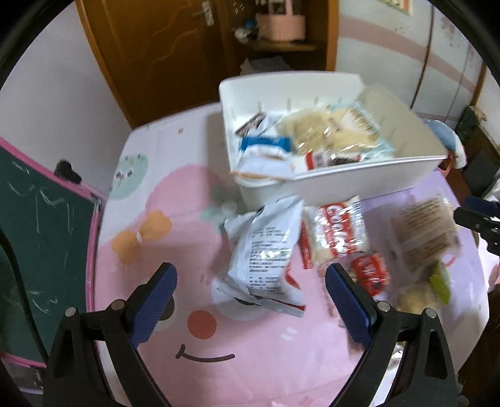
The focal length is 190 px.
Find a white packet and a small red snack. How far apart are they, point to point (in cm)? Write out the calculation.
White packet: at (264, 236), depth ~ 15.6 cm
Small red snack: at (368, 267), depth ~ 15.9 cm
Offset in the image plane ~ 11.2 cm
Depth offset = 15.9 - 15.6 = 0.3 cm
Distance = sqrt(offset in the image plane**2 + depth offset**2) = sqrt(11.2**2 + 0.3**2) = 11.2 cm
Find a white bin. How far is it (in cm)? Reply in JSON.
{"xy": [283, 92], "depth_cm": 30.6}
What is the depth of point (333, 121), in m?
0.281
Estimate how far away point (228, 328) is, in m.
0.175
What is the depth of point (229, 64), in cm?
102.1
